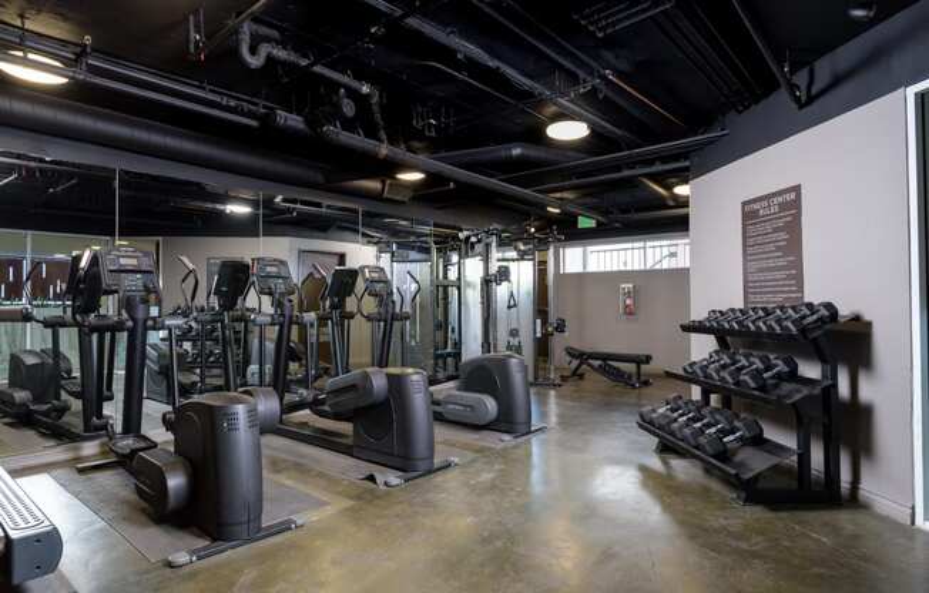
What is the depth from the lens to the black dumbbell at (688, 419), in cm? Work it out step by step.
Opposite edges: (668, 427), (707, 427)
Actual size across the line of sight ≈ 30.3 cm
Apparent size = 707 − 668 = 39 px
Focal length ≈ 510 px
Depth = focal length × actual size ÷ apparent size = 510 × 30.3 ÷ 39 = 396.2 cm
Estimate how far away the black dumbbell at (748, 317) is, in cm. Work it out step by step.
Opposite edges: (730, 319), (767, 316)
Actual size across the line of sight ≈ 27.3 cm
Apparent size = √((767 − 730)² + (319 − 316)²) = 37 px
Depth = focal length × actual size ÷ apparent size = 510 × 27.3 ÷ 37 = 376.3 cm
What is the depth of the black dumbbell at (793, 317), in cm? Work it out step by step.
Opposite edges: (768, 318), (812, 314)
Actual size across the line of sight ≈ 28.6 cm
Apparent size = √((812 − 768)² + (318 − 314)²) = 44 px
Depth = focal length × actual size ÷ apparent size = 510 × 28.6 ÷ 44 = 331.5 cm
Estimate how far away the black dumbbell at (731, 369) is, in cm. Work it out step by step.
Opposite edges: (712, 367), (753, 367)
Actual size across the line of sight ≈ 30.4 cm
Apparent size = 753 − 712 = 41 px
Depth = focal length × actual size ÷ apparent size = 510 × 30.4 ÷ 41 = 378.1 cm
